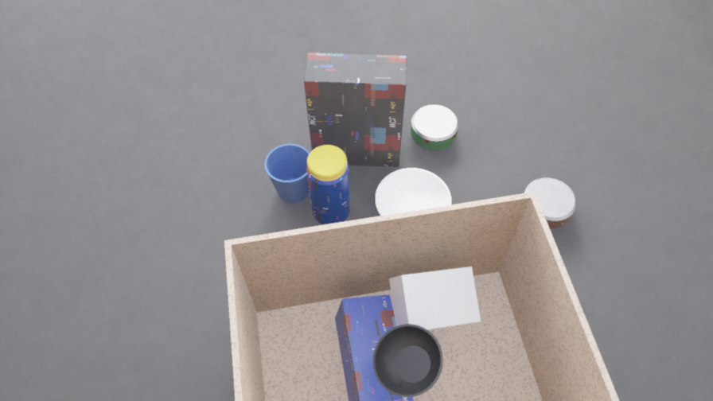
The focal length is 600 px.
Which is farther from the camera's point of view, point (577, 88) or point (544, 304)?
point (577, 88)

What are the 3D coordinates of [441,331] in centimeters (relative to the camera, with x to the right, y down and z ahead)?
(12.7, 19.7, 90.5)

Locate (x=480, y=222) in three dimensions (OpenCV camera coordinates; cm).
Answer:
(16.6, 2.9, 80.7)

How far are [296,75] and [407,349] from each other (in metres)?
0.63

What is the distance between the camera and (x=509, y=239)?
0.87m

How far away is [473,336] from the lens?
0.90 m

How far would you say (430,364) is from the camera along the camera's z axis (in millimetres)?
768

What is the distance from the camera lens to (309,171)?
90.5 centimetres

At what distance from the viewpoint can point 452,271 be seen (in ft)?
2.67

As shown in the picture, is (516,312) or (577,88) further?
(577,88)

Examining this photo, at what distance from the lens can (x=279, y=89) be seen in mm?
1177

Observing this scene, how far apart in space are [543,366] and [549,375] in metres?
0.02

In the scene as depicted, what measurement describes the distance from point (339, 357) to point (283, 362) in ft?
0.27

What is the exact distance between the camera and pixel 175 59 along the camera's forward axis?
4.016ft

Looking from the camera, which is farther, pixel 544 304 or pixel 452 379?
pixel 452 379

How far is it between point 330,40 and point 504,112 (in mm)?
387

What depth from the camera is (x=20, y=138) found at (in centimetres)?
111.7
